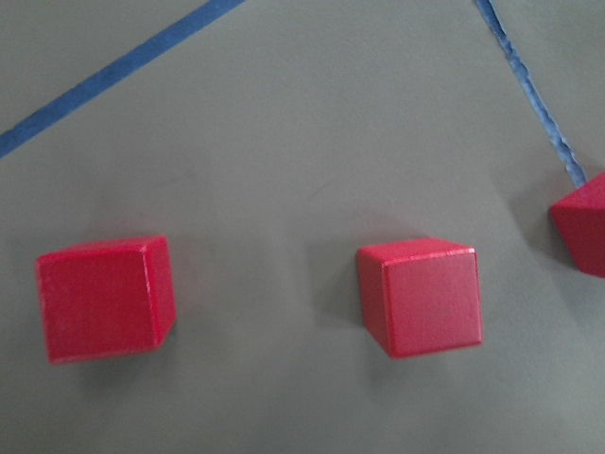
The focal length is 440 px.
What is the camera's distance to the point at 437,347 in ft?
0.73

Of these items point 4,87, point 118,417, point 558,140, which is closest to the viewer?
point 4,87

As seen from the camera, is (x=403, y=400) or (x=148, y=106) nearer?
(x=148, y=106)

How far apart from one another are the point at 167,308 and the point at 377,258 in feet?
0.37

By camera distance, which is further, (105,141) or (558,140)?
(558,140)

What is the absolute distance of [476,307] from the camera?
0.22m

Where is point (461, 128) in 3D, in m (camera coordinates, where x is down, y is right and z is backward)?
(-0.062, 0.096, -0.267)

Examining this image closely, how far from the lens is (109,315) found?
19.8cm

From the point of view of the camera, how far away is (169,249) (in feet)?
0.82

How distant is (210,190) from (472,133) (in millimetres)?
161

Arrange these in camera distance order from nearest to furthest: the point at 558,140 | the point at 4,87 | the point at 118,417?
the point at 4,87
the point at 118,417
the point at 558,140

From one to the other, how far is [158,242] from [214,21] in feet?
0.41

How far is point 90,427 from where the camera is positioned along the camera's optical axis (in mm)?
252

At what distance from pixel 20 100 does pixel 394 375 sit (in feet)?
0.87

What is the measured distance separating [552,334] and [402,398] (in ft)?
0.35

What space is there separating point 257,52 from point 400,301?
15.7 centimetres

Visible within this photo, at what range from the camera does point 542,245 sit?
28.0 centimetres

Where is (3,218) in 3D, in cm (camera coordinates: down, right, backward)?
(-0.6, -16.2, -23.7)

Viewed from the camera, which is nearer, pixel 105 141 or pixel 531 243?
pixel 105 141

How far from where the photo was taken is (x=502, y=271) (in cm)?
27.8

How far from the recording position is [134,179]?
245 mm

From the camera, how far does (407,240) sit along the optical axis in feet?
0.87

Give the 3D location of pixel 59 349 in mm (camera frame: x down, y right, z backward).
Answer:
(54, -109, -197)
